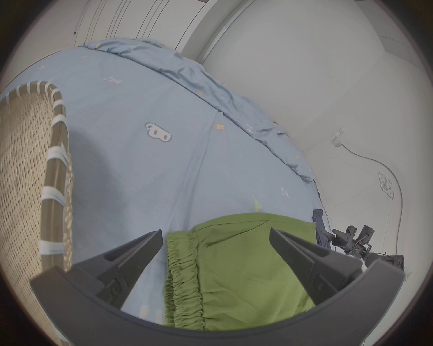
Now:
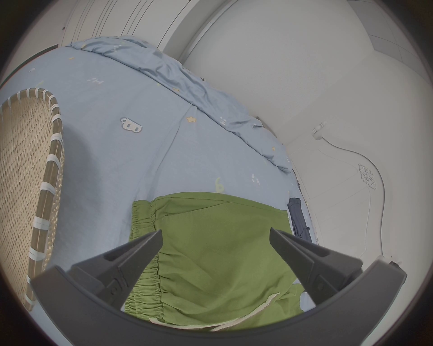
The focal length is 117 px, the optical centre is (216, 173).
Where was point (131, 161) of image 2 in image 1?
[162, 179]
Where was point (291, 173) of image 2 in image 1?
[312, 182]
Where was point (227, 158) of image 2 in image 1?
[259, 170]
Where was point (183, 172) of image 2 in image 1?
[221, 190]
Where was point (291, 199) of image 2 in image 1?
[314, 210]
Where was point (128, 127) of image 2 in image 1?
[155, 134]
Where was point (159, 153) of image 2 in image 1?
[194, 168]
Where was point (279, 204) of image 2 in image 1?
[306, 217]
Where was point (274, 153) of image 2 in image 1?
[298, 163]
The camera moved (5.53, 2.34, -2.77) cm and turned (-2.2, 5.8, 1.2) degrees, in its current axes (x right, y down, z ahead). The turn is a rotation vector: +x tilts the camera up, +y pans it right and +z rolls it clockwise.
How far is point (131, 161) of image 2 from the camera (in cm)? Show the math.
Match in image 1: (162, 179)
Lens distortion: too large to triangulate
Depth: about 16.6 cm
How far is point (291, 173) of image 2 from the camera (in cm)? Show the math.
Match in image 1: (312, 182)
Lens distortion: too large to triangulate
Depth: about 91.4 cm
